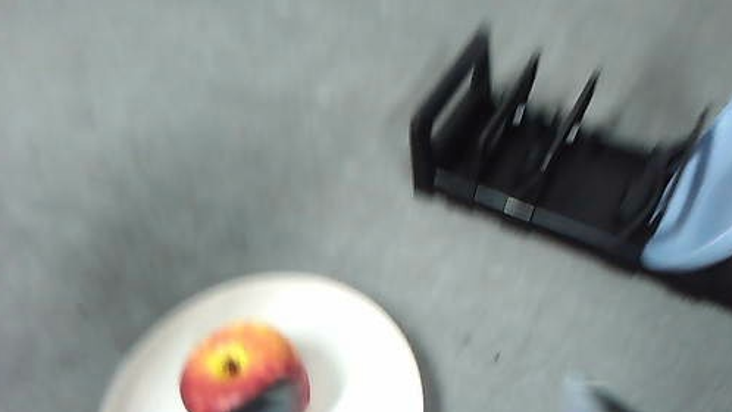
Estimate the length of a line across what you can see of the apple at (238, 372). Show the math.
True size: about 7.0 cm
Edge pixels: (179, 382), (301, 362)
Size in the image = sqrt((301 - 179)^2 + (382 - 362)^2) = 124 px
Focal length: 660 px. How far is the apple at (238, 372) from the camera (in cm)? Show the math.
Depth = focal length * true size / size in the image = 660 * 7.0 / 124 = 37.3 cm
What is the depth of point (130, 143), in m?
0.576
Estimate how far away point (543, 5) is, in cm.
67.6
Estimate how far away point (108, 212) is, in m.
0.531
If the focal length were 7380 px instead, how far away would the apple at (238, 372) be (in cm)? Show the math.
Depth = focal length * true size / size in the image = 7380 * 7.0 / 124 = 416.6 cm
